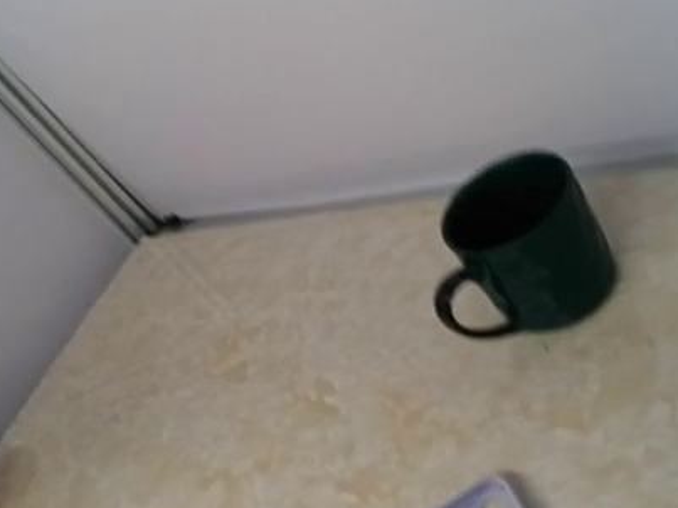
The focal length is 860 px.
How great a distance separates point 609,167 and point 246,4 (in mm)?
316

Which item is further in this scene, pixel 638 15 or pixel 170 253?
pixel 170 253

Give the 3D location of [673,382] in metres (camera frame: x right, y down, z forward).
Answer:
(0.187, 0.071, 0.458)

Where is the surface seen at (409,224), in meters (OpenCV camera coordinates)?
(0.060, -0.025, 0.725)

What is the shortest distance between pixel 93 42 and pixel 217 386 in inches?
14.26

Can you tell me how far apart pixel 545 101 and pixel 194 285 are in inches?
16.39

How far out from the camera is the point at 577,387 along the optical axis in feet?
1.626

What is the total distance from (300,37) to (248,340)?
261 mm

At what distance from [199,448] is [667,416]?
374mm

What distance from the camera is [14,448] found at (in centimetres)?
86.0

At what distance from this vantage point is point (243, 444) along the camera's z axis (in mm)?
641

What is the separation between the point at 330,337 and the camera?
2.210 ft

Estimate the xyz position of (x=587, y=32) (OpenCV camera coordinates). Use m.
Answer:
(0.168, -0.151, 0.564)

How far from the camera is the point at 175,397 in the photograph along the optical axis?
0.743 metres

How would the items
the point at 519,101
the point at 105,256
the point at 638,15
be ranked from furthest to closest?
the point at 105,256 > the point at 519,101 > the point at 638,15

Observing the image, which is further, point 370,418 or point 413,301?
point 413,301

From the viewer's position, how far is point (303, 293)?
74.4 centimetres

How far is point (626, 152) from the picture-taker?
0.620m

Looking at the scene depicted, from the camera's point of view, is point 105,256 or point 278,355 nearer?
point 278,355

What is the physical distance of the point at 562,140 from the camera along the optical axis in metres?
0.650

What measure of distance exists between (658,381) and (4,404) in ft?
2.448

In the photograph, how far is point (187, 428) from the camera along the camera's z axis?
0.701 m

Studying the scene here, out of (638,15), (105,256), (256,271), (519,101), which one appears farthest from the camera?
(105,256)
